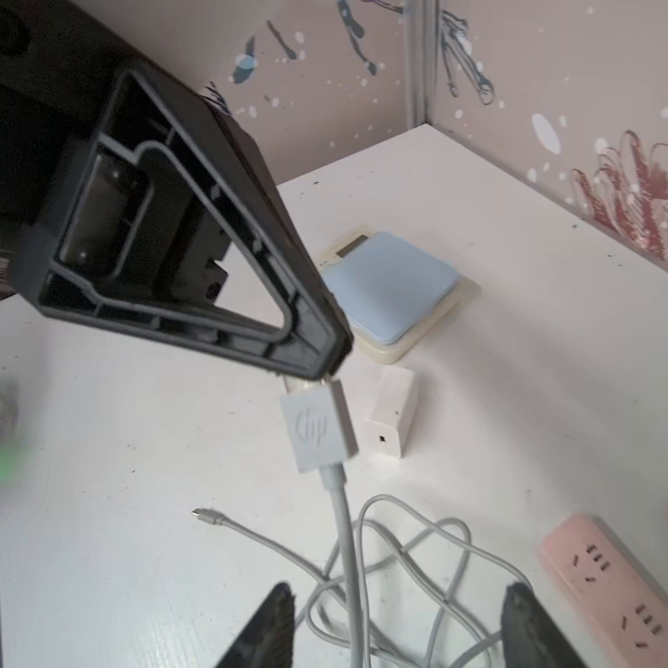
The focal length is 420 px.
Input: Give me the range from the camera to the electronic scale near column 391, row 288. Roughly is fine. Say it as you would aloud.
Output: Forty-six centimetres.
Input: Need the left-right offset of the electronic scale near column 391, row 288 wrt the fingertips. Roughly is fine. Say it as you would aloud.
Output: Left one centimetre.
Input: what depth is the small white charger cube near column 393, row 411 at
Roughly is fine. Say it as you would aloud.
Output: Thirty-four centimetres.
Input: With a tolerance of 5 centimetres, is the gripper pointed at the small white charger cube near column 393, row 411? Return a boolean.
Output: False
